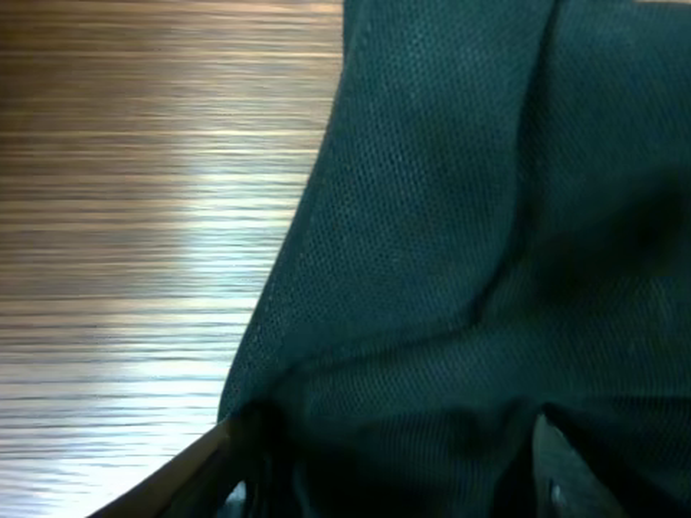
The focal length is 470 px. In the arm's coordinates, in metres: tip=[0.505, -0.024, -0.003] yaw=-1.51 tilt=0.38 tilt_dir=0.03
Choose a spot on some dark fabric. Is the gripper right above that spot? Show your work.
Dark fabric: at (572, 246)
Where the gripper would land: (397, 425)
Offset right in the picture ≈ 0.035 m
Offset up in the picture ≈ 0.036 m
Picture right, in the arm's axes = (cos(yaw), sin(yaw)) = (cos(-1.51), sin(-1.51)) = (0.061, -0.998)
Picture up, in the arm's axes = (-sin(yaw), cos(yaw)) = (0.998, 0.061)
Move = offset right · picture right + offset up · picture up = 0.035 · (0.061, -0.998) + 0.036 · (0.998, 0.061) = (0.038, -0.033) m
Goal = tip + move = (0.505, -0.024) + (0.038, -0.033) = (0.543, -0.057) m
Distance to move = √(0.038² + (-0.033)²) = 0.050 m
Lined up (within 0.02 m)? 0.050 ≥ 0.02, so no
